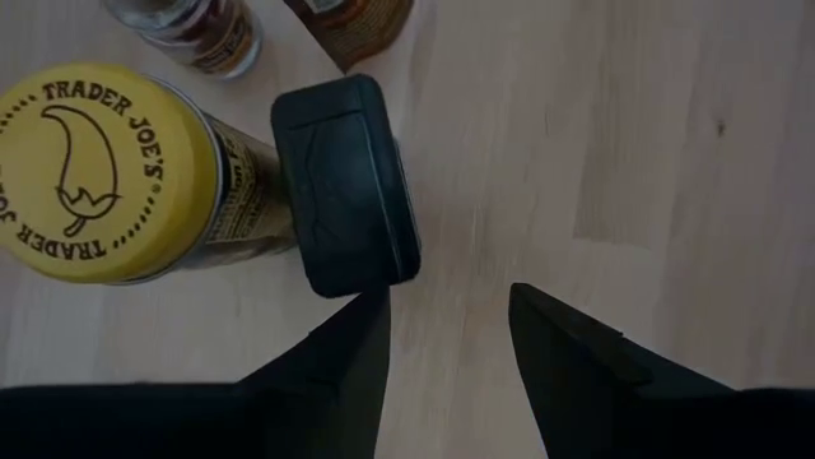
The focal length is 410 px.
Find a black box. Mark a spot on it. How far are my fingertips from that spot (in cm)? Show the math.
Where the fingertips would meet: at (449, 302), depth ≈ 10.9 cm
Black box: at (344, 185), depth ≈ 11.2 cm
Forward = object depth - fingertip depth = 11.2 - 10.9 = 0.3 cm
Right of the fingertips ≈ -2.8 cm
Down from the fingertips ≈ -3.1 cm
Total distance = √(forward² + right² + down²) = √(0.3² + (-2.8)² + (-3.1)²) = 4.2 cm
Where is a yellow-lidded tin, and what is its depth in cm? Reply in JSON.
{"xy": [96, 166], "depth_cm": 8.6}
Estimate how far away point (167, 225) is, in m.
0.089
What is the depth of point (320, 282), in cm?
11.2
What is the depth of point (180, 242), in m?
0.093
